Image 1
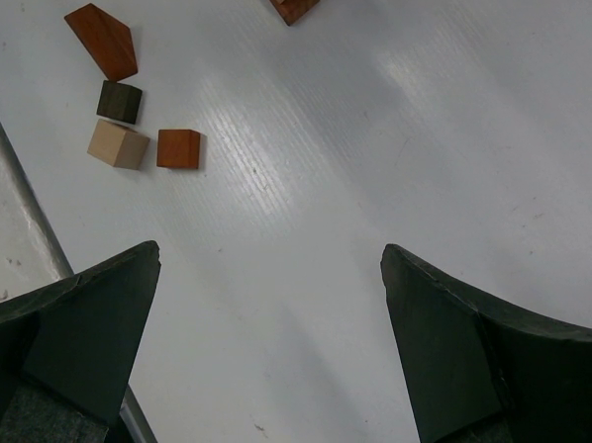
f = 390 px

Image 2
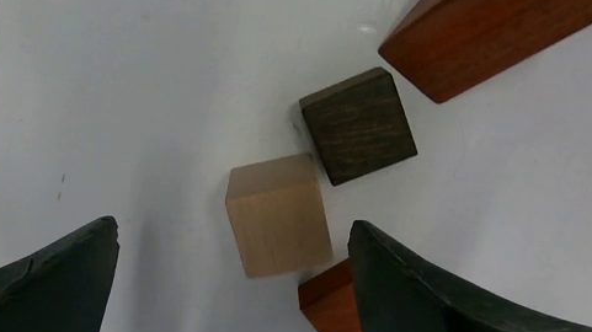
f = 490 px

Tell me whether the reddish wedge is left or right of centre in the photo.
right

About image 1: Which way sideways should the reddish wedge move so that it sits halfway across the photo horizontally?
right

